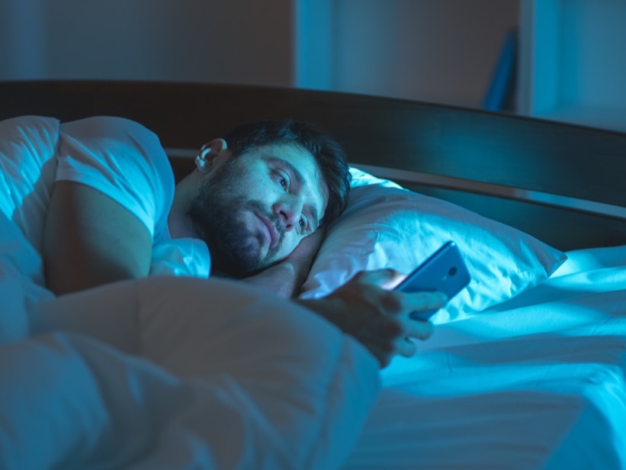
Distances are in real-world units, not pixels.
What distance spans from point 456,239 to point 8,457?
946 millimetres

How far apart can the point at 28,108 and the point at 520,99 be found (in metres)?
1.13

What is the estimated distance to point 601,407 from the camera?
1.01 metres

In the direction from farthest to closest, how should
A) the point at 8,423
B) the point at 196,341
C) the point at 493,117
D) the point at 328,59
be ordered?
the point at 328,59
the point at 493,117
the point at 196,341
the point at 8,423

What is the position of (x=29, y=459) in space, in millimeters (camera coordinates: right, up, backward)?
(-188, -149, -611)

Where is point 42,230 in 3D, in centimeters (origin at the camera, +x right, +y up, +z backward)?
(-38, 1, -129)

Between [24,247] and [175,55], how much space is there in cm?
175

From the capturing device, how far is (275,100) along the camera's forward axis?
1.85 metres

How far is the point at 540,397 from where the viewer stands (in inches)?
39.5

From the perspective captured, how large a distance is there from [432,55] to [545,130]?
98 centimetres

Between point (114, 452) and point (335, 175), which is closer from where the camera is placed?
point (114, 452)

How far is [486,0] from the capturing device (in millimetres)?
2445

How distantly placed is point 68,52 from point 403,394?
206 cm

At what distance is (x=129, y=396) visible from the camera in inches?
26.9

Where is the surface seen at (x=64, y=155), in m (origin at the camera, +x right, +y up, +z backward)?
(-0.36, 0.12, -1.35)

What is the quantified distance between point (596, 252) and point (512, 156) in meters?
0.24

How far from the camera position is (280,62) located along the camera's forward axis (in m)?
2.69

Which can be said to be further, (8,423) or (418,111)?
(418,111)

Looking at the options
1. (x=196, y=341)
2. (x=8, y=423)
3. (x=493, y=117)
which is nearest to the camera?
(x=8, y=423)

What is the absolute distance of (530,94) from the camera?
2194 mm

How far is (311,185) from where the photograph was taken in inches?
59.3

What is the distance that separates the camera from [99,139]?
1364 mm

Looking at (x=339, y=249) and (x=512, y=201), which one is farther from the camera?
(x=512, y=201)
